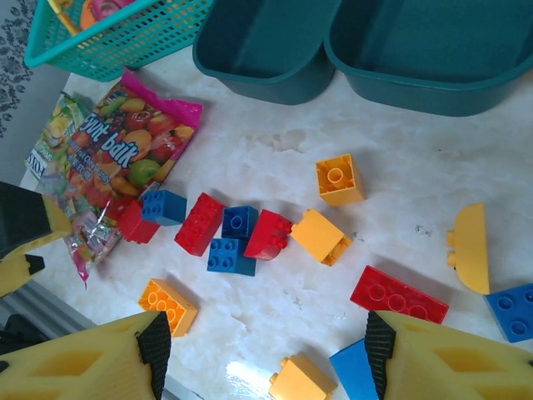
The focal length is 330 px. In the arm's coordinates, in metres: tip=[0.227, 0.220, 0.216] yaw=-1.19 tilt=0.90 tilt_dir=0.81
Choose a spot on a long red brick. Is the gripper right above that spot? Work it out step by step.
Long red brick: at (398, 294)
Going straight down, the gripper lands at: (384, 322)
Error right in the picture ≈ 0.017 m
Error up in the picture ≈ 0.020 m
Picture right, in the arm's axes = (cos(yaw), sin(yaw)) = (cos(-1.19), sin(-1.19)) = (0.372, -0.928)
Picture up, in the arm's axes = (-sin(yaw), cos(yaw)) = (0.928, 0.372)
Move = error right × picture right + error up × picture up = 0.017 × (0.372, -0.928) + 0.020 × (0.928, 0.372) = (0.025, -0.008) m
New position = tip + move = (0.227, 0.220) + (0.025, -0.008) = (0.252, 0.212) m
Length of the move = √(0.025² + (-0.008)²) = 0.026 m
Lined up (within 0.02 m)? 0.026 ≥ 0.02, so no
